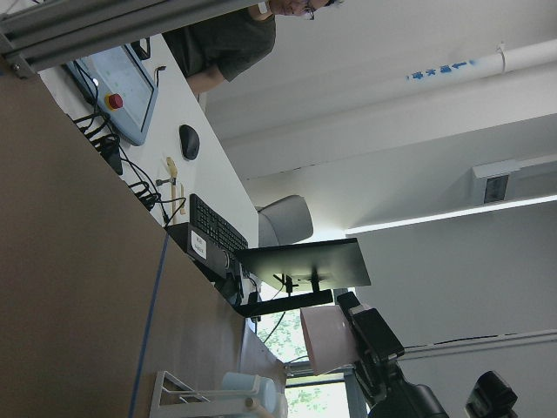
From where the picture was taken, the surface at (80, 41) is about 45 cm away.
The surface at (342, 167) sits 239 cm from the camera.
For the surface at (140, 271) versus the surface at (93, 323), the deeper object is the surface at (140, 271).
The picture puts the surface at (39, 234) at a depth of 49 cm.
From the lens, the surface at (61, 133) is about 56 cm away.
